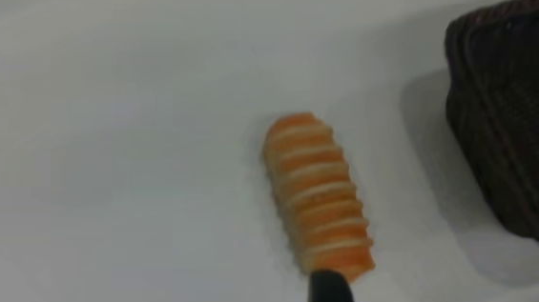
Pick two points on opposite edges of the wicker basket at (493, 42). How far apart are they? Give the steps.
Physical size ≈ 16.1 cm
Edge pixels: (492, 7), (492, 207)
Apparent size = 207 − 7 = 200 px
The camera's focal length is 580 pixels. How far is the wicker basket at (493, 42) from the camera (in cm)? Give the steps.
Distance from the camera = focal length × physical size ÷ apparent size = 580 × 16.1 ÷ 200 = 46.7 cm
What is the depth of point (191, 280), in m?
0.467
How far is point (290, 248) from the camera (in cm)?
47.7
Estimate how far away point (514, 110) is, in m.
0.515
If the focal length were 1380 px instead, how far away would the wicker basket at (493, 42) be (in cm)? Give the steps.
Distance from the camera = focal length × physical size ÷ apparent size = 1380 × 16.1 ÷ 200 = 111.1 cm
